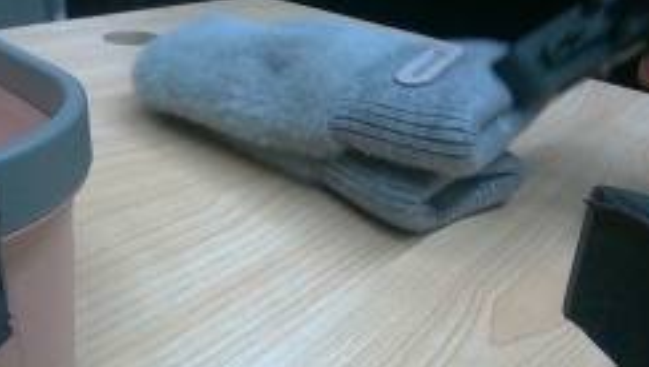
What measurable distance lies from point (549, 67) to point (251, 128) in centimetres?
13.3

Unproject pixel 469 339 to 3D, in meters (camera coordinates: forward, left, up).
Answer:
(0.207, -0.048, -0.053)

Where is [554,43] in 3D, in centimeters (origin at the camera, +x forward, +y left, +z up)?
(24.5, -8.9, 5.5)

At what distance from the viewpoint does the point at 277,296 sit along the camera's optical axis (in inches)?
8.31

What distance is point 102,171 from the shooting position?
27.5 centimetres

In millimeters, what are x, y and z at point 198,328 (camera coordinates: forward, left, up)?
(190, 43, -49)

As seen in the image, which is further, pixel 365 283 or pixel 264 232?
pixel 264 232

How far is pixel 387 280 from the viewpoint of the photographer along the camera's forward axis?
230mm

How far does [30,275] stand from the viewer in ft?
0.375

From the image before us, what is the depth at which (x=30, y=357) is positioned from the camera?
12.3 centimetres

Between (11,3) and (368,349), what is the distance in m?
1.740

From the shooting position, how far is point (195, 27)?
12.86 inches

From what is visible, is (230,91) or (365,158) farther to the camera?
(230,91)

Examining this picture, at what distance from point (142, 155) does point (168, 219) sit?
6.7cm

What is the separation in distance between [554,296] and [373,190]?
0.081m

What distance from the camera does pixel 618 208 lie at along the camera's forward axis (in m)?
0.086

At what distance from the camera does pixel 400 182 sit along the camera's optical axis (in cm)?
25.5

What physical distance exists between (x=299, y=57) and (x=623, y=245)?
0.714 feet

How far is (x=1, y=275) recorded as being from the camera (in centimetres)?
7.8

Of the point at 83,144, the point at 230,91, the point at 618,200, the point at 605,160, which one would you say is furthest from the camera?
the point at 605,160

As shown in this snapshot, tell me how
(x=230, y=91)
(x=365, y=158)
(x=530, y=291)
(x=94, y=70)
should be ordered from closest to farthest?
(x=530, y=291) < (x=365, y=158) < (x=230, y=91) < (x=94, y=70)

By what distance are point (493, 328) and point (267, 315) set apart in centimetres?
7.9

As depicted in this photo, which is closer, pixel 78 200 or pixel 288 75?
pixel 78 200
